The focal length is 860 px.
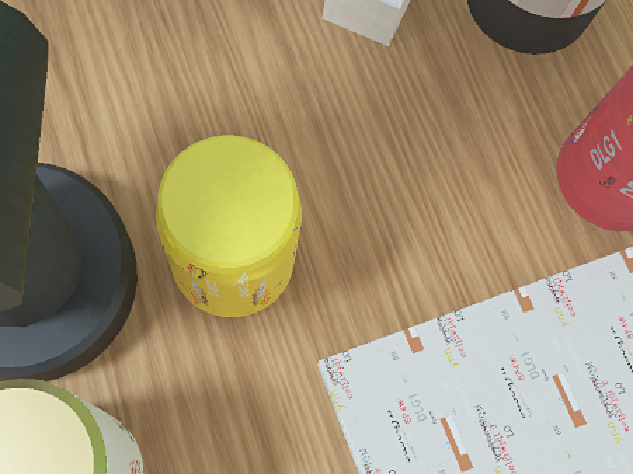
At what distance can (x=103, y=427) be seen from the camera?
32.8cm

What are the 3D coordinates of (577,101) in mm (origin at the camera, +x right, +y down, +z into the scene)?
(150, -78, 503)

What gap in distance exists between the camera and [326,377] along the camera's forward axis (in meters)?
0.44

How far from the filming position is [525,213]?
48.0 cm

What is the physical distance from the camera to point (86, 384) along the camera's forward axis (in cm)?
43.5

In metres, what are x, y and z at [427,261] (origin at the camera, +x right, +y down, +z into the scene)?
(0.060, 0.014, 0.468)

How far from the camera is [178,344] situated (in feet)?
1.46

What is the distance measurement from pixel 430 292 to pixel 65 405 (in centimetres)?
21.7

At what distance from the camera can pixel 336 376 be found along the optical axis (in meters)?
0.44

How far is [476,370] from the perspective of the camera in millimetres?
442

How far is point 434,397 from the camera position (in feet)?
1.43
